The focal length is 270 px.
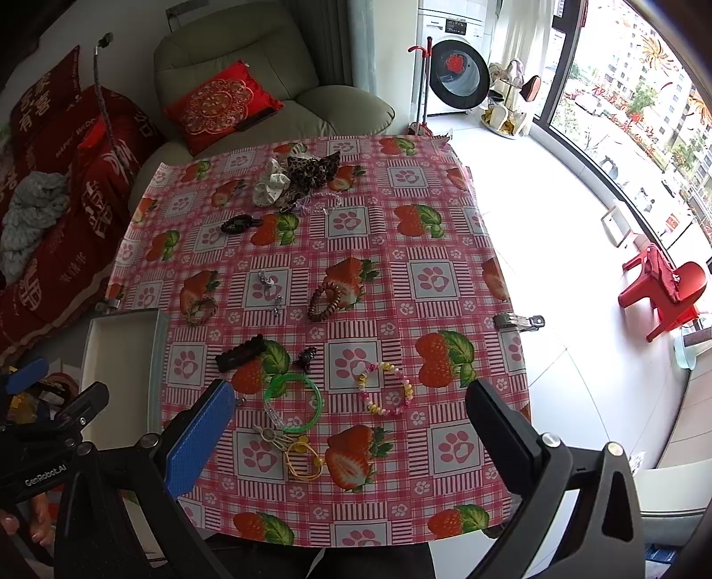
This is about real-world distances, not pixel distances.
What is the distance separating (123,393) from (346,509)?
40.2 centimetres

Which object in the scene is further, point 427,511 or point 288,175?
point 288,175

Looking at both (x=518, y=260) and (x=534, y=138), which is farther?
(x=534, y=138)

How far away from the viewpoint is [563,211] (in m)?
1.261

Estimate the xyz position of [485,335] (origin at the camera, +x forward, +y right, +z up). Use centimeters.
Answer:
(36.6, 20.1, -4.5)

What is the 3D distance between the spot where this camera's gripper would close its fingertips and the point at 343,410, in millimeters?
223

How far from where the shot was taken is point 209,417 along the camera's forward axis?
8.5 centimetres

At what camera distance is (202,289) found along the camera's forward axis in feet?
1.370

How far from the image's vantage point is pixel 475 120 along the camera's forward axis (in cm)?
168.9

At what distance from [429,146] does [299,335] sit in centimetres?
53.2

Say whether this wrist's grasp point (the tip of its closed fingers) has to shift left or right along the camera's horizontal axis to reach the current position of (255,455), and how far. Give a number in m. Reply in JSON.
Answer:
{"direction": "left", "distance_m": 0.124}

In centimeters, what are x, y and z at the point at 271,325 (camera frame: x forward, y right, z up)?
(38.6, -11.2, -3.1)

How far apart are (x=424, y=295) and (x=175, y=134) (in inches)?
49.15

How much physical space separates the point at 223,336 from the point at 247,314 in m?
0.051

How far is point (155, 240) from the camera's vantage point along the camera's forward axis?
1.575ft

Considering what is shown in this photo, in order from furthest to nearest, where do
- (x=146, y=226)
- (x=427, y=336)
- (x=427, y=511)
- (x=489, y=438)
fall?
(x=146, y=226) > (x=427, y=336) > (x=427, y=511) > (x=489, y=438)

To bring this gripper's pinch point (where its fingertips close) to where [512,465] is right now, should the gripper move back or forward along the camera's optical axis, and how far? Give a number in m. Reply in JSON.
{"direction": "back", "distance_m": 0.064}

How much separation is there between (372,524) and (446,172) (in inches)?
25.37

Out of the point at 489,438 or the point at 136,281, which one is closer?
the point at 489,438

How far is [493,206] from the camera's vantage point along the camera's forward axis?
1266 mm

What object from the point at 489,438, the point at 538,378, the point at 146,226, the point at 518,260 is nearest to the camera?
the point at 489,438

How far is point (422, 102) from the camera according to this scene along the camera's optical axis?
110.3 cm

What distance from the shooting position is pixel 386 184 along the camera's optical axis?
504 millimetres

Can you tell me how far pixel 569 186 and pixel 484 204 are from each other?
3.111 feet

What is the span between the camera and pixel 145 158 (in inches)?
40.88

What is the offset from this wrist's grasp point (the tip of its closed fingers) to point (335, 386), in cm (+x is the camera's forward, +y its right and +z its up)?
(21.5, -1.8, -7.0)

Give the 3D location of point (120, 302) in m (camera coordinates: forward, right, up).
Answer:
(0.421, -0.470, 0.004)
